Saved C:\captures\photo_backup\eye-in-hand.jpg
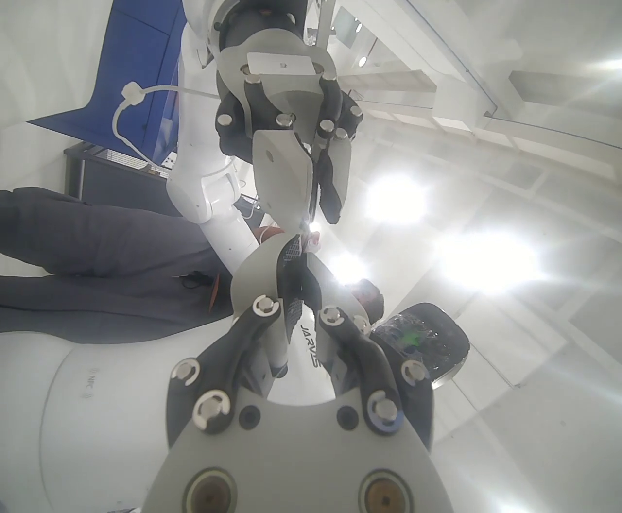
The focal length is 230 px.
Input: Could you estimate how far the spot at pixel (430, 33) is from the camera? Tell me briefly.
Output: The depth is 3.41 m.
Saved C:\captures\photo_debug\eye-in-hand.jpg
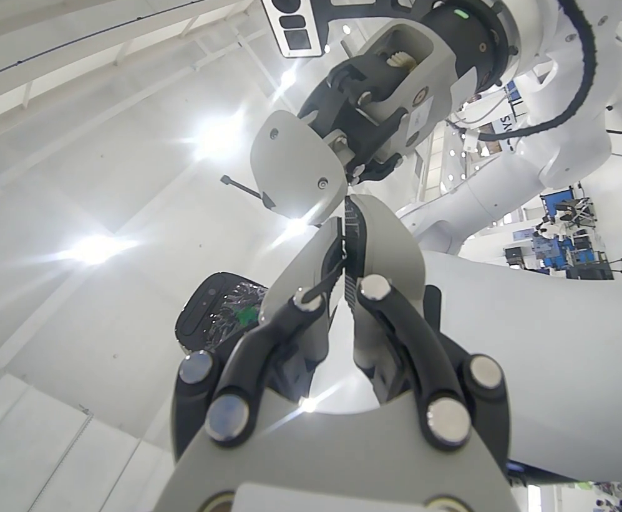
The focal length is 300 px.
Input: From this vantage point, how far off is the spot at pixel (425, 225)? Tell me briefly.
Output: Its depth is about 0.52 m.
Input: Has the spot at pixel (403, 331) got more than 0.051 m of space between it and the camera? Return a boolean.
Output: True
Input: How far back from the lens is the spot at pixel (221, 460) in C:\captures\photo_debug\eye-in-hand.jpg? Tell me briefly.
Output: I'd estimate 0.06 m.
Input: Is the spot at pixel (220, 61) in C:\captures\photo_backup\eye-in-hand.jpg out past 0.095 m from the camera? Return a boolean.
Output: True
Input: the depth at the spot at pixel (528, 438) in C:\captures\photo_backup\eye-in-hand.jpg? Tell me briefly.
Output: About 3.11 m.
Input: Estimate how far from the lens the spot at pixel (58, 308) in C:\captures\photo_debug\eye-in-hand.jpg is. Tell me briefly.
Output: It's about 3.86 m away.
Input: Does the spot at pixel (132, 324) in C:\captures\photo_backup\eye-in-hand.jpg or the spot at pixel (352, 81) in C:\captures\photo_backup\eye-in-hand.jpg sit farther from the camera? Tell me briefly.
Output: The spot at pixel (352, 81) in C:\captures\photo_backup\eye-in-hand.jpg is further away.
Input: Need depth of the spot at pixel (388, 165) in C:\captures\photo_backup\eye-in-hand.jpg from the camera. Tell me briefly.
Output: It's roughly 6.07 m from the lens.
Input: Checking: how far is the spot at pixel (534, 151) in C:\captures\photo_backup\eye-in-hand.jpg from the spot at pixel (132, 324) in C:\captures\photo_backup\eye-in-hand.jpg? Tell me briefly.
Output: Approximately 6.05 m.
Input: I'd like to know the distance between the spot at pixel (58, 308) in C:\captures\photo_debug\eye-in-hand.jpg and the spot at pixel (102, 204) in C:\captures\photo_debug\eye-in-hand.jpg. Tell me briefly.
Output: Roughly 1.39 m.
